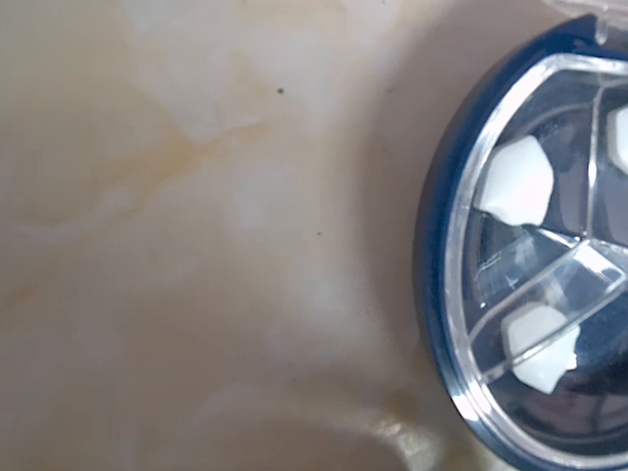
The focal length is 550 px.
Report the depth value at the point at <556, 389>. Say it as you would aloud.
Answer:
Nine centimetres.
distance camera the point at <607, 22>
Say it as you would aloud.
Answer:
Eight centimetres.
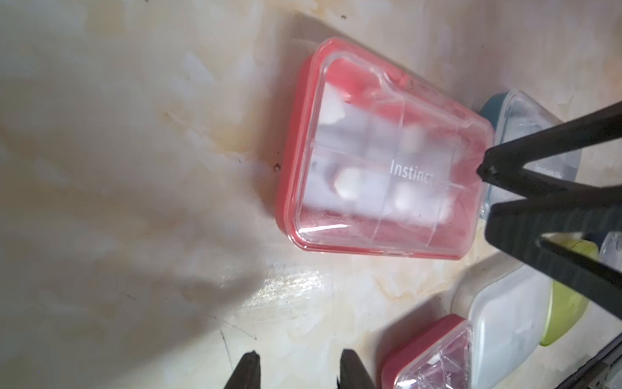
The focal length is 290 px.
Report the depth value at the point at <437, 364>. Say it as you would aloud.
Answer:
Sixteen centimetres.
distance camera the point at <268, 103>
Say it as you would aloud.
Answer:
Ten centimetres.
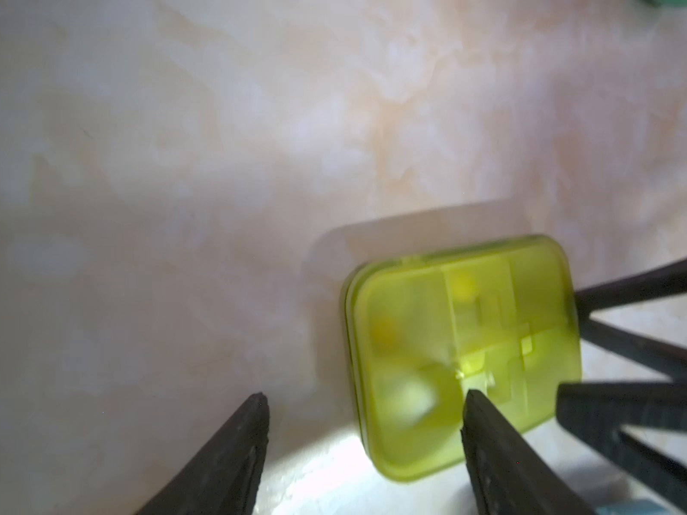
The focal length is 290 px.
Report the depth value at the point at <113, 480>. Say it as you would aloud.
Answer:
Nine centimetres.
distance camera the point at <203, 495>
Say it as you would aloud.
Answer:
Six centimetres.
